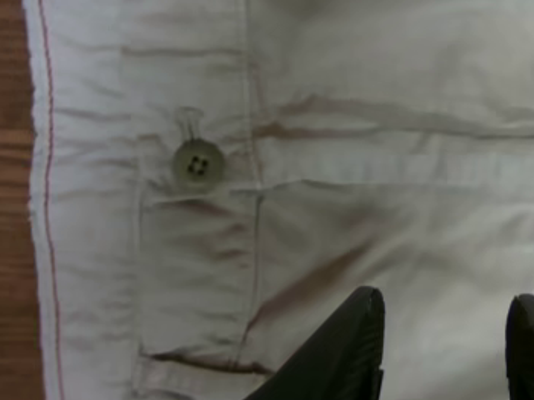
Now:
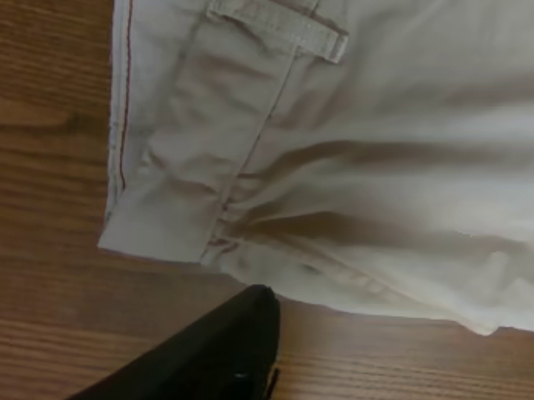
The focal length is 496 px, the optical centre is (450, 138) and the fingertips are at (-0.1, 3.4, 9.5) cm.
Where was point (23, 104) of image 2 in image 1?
out of view
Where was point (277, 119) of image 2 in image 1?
out of view
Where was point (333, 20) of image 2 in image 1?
[258, 362]
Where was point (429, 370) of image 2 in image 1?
out of view
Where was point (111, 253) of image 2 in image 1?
out of view
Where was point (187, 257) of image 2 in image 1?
out of view
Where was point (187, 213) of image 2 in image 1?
out of view
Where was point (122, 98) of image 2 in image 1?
out of view
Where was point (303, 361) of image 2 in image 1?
out of view
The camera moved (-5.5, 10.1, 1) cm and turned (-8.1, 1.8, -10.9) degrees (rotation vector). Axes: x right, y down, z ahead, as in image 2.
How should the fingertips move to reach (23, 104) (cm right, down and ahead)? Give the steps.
Match in image 1: out of view, so can't triangulate
Estimated depth ≈ 21.0 cm
Right of the camera ≈ -18.3 cm
Down from the camera ≈ -1.5 cm
Offset = (right, down, depth) - fingertips = (-18.3, -1.5, 21.0) - (-0.1, 3.4, 9.5) = (-18.2, -4.9, 11.5) cm
Between the fingers? no
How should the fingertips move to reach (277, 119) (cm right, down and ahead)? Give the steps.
Match in image 1: out of view, so can't triangulate
Estimated depth ≈ 22.5 cm
Right of the camera = (x - centre x) × depth / focal length = (277 - 450) × 22.5 / 496 = -7.8 cm
Down from the camera = (y - centre y) × depth / focal length = (119 - 138) × 22.5 / 496 = -0.9 cm
Offset = (right, down, depth) - fingertips = (-7.8, -0.9, 22.5) - (-0.1, 3.4, 9.5) = (-7.7, -4.3, 13.0) cm
Between the fingers? no
